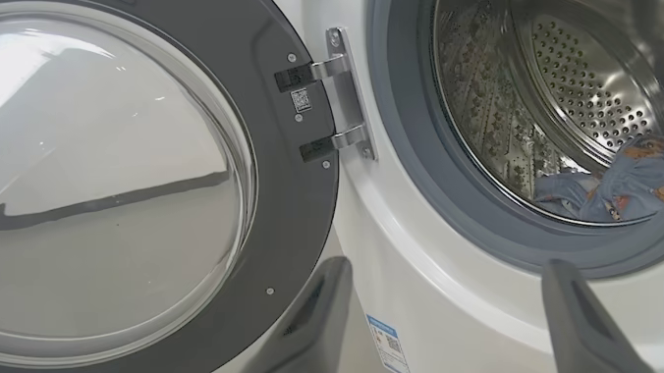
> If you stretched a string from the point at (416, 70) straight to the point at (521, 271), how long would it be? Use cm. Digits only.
22.1
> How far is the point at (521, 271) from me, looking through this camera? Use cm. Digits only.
42.5
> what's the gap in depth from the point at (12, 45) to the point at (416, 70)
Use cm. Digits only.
8.6
